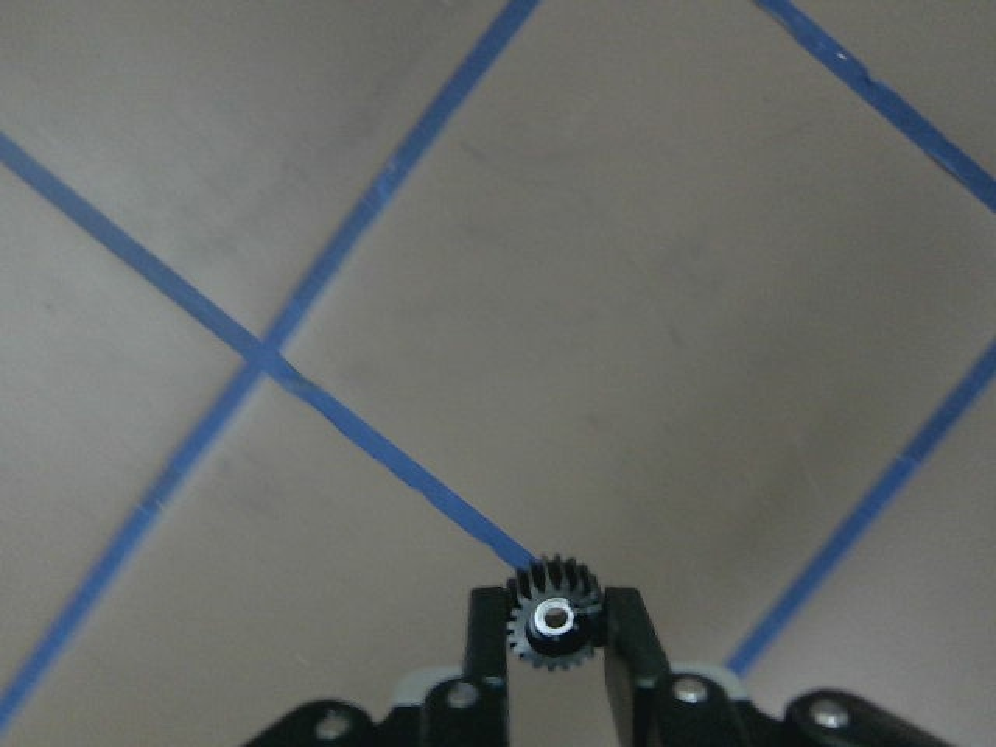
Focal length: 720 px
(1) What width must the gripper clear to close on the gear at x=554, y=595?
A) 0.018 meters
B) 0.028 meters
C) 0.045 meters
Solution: A)
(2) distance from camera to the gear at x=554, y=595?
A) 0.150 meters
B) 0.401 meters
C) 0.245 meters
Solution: A)
